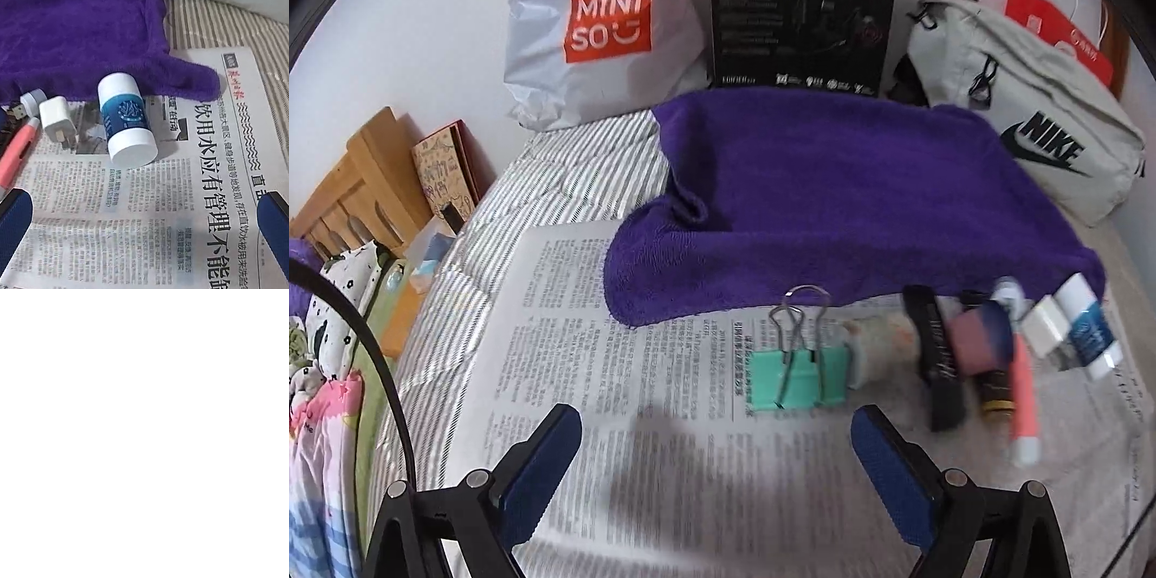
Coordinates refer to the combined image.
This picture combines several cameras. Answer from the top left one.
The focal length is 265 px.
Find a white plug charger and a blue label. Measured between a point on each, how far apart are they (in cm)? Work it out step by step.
White plug charger: at (55, 122), depth: about 21.1 cm
Blue label: at (127, 124), depth: about 19.2 cm
Gap across the image: about 6.2 cm
Depth gap = 21.1 - 19.2 = 1.9 cm
Total distance = sqrt(gap across the image^2 + depth gap^2) = sqrt(6.2^2 + 1.9^2) = 6.5 cm
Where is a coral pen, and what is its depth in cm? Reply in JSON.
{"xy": [13, 159], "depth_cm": 20.8}
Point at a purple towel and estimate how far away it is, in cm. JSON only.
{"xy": [54, 39], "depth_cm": 31.5}
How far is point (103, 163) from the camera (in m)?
0.212
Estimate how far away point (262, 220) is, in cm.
10.1
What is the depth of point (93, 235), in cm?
16.7
